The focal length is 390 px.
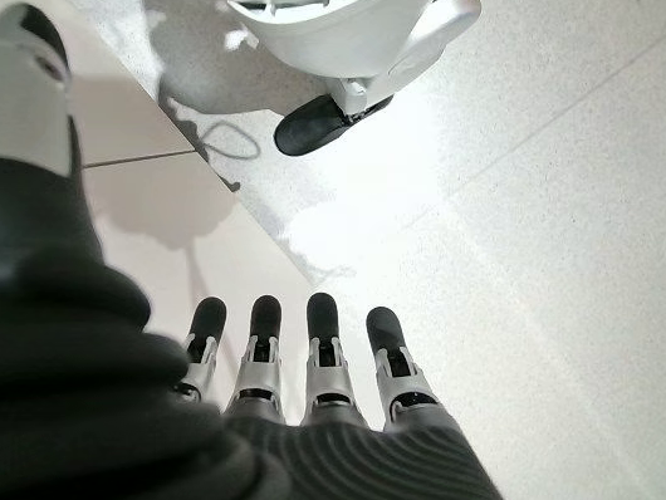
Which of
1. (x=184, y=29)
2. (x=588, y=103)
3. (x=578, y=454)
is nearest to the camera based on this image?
(x=184, y=29)

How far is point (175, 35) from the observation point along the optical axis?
0.503 metres

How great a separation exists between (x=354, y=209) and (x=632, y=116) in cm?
40.4

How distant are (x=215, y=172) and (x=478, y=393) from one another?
558 millimetres

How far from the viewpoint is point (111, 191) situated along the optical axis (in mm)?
244

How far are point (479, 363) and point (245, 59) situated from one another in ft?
1.970

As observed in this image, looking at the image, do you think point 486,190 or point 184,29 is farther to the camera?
point 486,190

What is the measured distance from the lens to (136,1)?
0.486m

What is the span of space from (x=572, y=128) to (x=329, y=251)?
384 millimetres

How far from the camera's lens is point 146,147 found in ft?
1.154

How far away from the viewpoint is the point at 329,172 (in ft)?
1.926

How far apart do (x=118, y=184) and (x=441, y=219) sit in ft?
1.598

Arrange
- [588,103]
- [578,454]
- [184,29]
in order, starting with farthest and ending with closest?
[578,454]
[588,103]
[184,29]

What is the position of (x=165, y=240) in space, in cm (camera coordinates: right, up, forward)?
(-12.1, 0.7, 27.2)

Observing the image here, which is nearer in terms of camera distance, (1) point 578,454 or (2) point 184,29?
(2) point 184,29

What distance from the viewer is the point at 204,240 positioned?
1.117 feet

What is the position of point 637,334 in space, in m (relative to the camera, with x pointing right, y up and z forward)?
(0.480, -0.133, 0.732)

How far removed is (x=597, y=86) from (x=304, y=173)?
0.419 m

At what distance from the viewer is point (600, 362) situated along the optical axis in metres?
0.738

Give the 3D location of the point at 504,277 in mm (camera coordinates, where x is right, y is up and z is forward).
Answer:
(263, -40, 674)

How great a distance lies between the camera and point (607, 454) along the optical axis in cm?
76.8

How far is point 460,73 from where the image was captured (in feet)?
1.881
